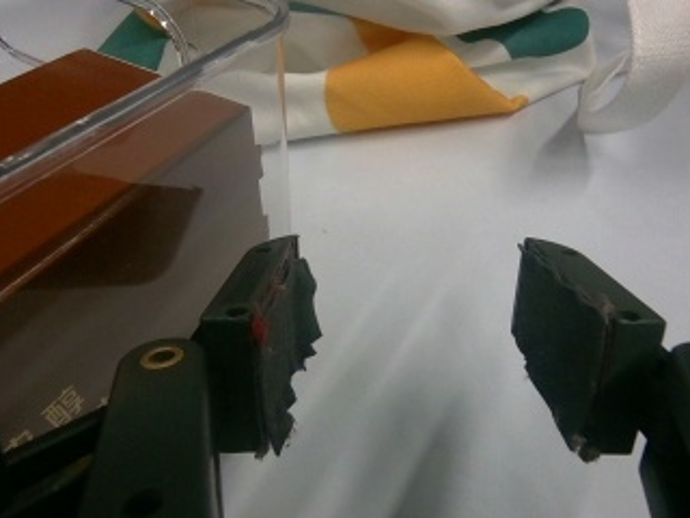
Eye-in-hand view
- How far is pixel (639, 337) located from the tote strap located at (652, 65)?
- About 5.0 in, straight-line.
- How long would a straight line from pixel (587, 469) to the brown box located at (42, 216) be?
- Around 5.0 in.
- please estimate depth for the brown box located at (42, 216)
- The camera is 3.0 in from the brown box located at (42, 216).
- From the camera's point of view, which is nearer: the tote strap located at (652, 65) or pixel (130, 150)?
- It's pixel (130, 150).
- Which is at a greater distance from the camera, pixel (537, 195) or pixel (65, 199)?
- Pixel (537, 195) is the more distant one.
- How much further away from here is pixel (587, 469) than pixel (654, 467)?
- 1.9 in, approximately.
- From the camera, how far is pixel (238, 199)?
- Looks like 4.3 in.
